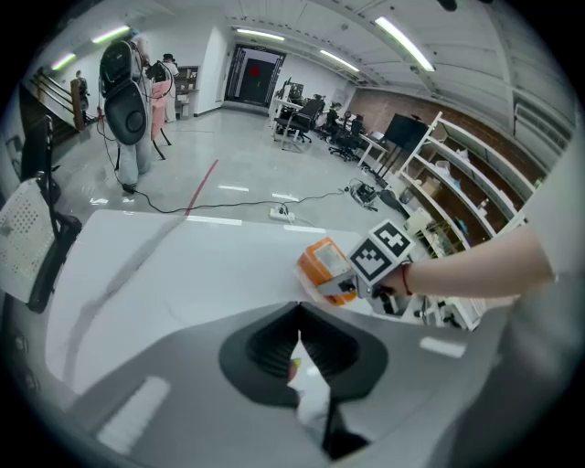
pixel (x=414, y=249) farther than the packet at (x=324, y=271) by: 1.28 metres
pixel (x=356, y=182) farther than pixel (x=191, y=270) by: 2.01 metres
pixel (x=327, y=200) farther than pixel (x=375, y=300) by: 1.27 metres
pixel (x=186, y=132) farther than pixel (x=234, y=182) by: 0.42 metres
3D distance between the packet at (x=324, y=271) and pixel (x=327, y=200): 1.31 metres
